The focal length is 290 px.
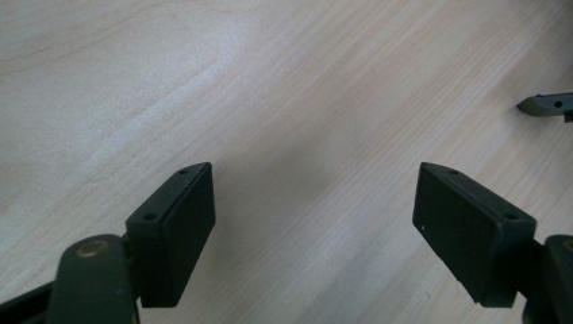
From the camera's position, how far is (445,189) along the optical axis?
0.08 m

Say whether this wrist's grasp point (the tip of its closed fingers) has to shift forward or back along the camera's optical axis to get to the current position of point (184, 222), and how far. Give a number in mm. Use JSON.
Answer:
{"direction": "back", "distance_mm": 40}

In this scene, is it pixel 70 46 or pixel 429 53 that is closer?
pixel 70 46

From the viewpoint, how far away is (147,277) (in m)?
0.07

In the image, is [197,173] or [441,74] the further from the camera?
[441,74]

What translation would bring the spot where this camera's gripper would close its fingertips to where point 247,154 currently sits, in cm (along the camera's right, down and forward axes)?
(-2.5, -1.1, 0.3)

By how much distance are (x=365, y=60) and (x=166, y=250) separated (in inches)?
4.57

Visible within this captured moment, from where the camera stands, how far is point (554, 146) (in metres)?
0.17

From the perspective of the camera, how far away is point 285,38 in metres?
0.12

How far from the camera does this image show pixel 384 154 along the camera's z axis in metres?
0.14

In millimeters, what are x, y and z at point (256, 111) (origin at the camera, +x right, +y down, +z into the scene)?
(-12, -21, 119)

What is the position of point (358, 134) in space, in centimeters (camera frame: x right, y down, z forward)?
(3.3, -1.3, 13.3)

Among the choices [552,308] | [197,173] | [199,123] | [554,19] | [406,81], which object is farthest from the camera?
[554,19]

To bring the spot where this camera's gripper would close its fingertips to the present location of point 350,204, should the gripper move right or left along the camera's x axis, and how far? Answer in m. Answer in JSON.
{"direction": "right", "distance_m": 0.019}

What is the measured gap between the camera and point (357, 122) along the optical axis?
13.3cm

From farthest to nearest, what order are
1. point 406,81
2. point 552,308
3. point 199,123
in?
1. point 406,81
2. point 199,123
3. point 552,308

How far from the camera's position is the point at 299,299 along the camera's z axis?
122mm

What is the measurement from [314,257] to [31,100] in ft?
0.38

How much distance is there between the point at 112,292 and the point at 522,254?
0.09 metres

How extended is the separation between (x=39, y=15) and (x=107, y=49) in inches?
0.84

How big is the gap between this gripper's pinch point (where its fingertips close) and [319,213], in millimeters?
20

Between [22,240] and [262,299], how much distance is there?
8.4 centimetres

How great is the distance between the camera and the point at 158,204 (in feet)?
0.23

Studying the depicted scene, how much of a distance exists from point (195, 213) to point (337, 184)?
6.8 centimetres

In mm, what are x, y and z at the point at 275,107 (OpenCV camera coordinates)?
(-5, -23, 121)

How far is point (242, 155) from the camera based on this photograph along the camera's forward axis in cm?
11.6

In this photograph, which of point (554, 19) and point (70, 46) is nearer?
point (70, 46)
